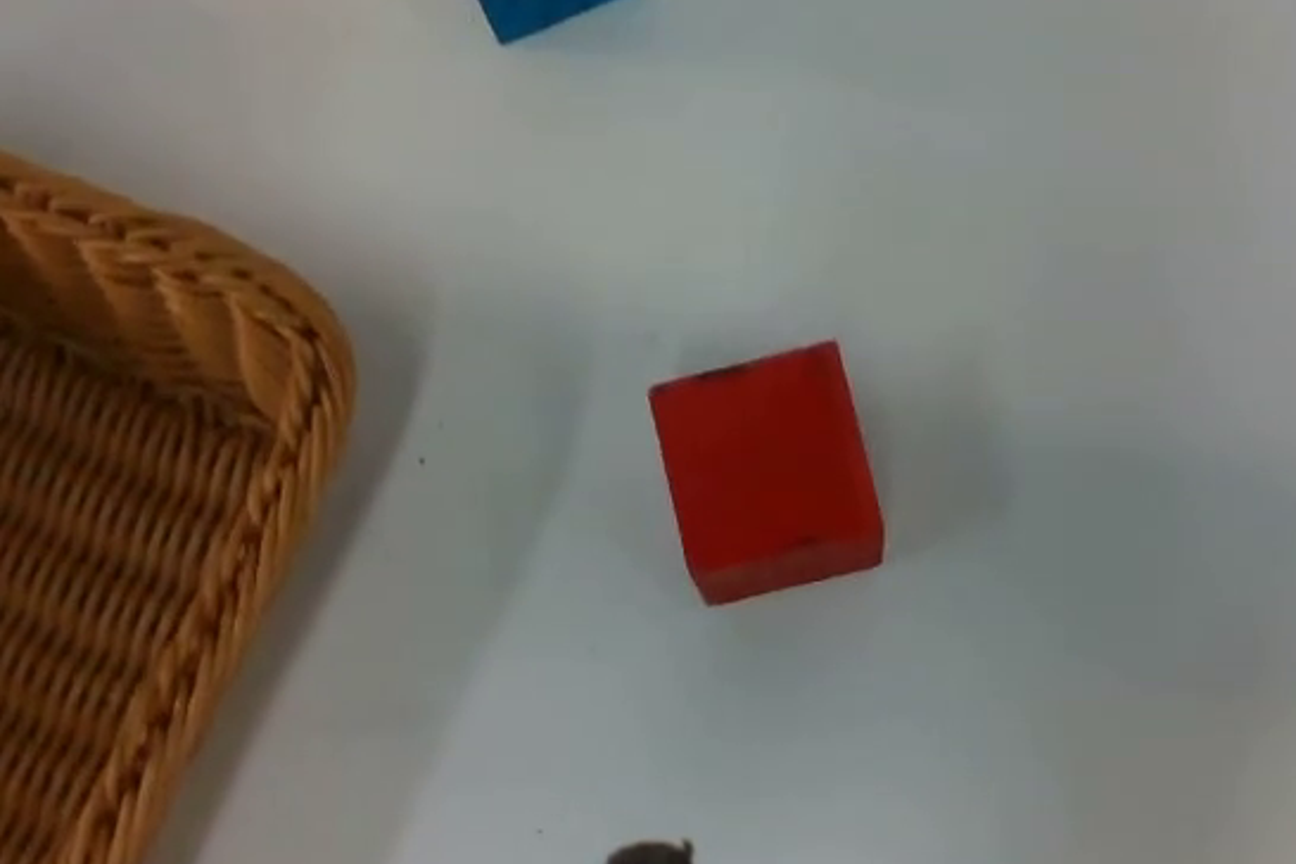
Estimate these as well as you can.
Prompt: How wide does the red cube at (767,468) measure, in cm? Just the number.
Response: 4.8

Prompt: Could you estimate how far the wicker basket at (176,378) is from the camera, in cm? Just the number.
Response: 40.6

Prompt: How far is the red cube at (767,468) from me, looking through this camera, in cm? Just the number.
Response: 34.8

